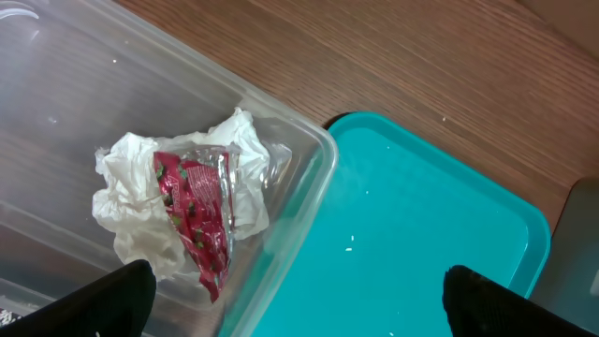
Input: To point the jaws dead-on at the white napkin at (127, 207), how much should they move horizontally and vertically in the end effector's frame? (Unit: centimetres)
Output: You'd move 14.0 centimetres left and 6.3 centimetres down.
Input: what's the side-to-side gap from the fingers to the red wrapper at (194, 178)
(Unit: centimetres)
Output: About 8.2 centimetres left, I think.
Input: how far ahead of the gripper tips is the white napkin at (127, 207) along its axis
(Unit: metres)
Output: 0.136 metres forward.
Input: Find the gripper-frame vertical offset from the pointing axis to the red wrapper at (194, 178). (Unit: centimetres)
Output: It's 3.8 centimetres down in the gripper's frame.
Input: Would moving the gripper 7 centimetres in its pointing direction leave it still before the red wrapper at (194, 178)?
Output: Yes.
